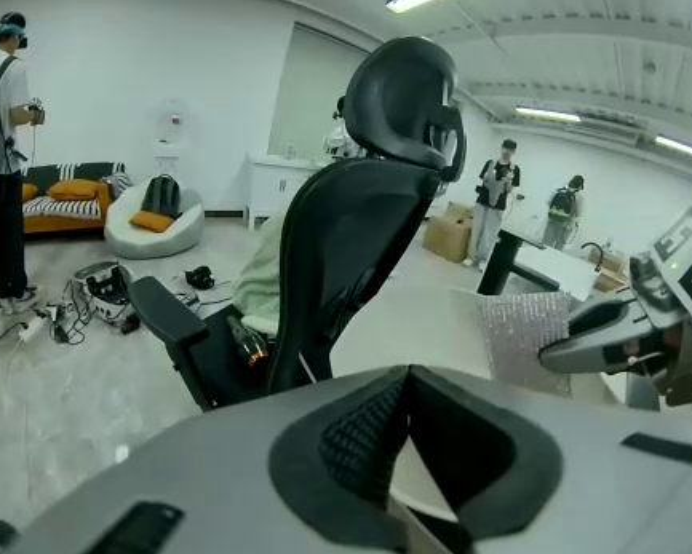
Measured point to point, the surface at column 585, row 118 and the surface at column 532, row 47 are 1.83 m apart.
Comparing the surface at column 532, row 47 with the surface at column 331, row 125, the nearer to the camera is the surface at column 532, row 47.
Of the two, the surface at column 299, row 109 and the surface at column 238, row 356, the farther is the surface at column 299, row 109.
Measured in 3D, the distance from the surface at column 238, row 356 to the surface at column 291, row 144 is 2.98 m.
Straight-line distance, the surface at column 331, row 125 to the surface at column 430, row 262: 2.33 m.
